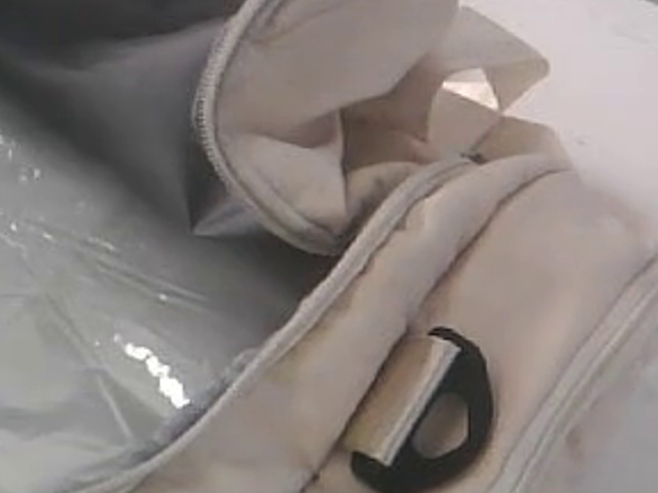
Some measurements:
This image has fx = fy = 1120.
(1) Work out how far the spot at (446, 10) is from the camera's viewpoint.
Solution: The distance from the camera to the spot at (446, 10) is 16.1 inches.
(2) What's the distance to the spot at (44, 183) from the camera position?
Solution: The distance from the camera to the spot at (44, 183) is 16.9 inches.
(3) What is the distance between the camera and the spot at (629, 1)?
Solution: From where the picture was taken, the spot at (629, 1) is about 25.8 inches away.
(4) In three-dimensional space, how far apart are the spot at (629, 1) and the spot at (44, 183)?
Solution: distance from the spot at (629, 1) to the spot at (44, 183) is roughly 14.9 inches
